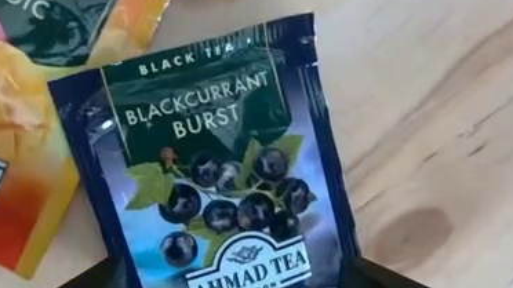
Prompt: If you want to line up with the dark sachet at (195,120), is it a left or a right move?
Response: Left.

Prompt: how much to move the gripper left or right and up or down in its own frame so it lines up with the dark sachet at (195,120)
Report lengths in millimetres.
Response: Left: 12 millimetres / up: 34 millimetres.

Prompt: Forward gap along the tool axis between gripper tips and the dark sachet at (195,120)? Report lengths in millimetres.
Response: 18 millimetres.

